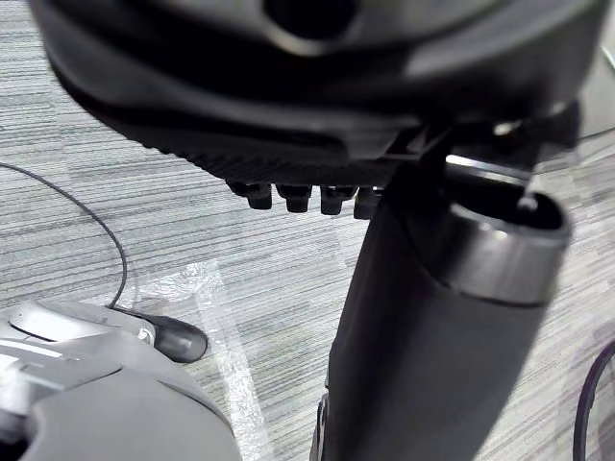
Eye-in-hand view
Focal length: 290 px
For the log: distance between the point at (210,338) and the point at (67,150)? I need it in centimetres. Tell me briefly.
~45.1 centimetres
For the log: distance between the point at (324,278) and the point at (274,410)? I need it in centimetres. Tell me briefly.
~29.5 centimetres
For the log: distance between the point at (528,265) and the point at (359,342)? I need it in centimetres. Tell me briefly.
~3.4 centimetres
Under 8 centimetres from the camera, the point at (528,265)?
yes
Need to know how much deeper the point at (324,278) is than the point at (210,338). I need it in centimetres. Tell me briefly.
I'd say 9.0 centimetres.
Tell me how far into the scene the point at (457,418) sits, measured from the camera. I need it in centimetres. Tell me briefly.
Maybe 5.8 centimetres.
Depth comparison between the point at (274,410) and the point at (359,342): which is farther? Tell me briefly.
It's the point at (274,410).
